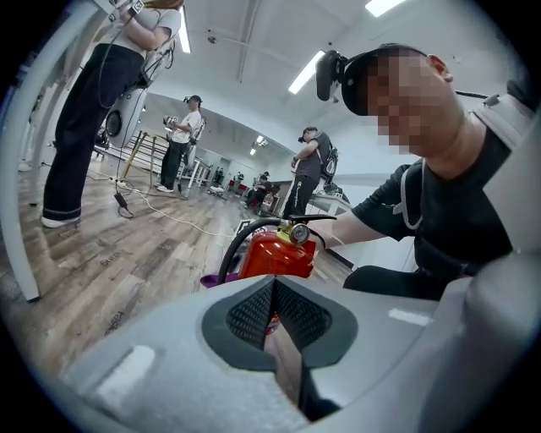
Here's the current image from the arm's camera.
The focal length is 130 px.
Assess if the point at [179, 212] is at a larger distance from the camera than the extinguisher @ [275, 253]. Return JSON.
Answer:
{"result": true}
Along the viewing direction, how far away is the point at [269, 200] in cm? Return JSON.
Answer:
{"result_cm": 351.8}
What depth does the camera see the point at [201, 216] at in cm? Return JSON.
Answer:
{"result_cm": 140.4}
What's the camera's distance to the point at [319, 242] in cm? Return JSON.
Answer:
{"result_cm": 26.6}
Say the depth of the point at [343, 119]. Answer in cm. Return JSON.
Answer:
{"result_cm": 251.6}
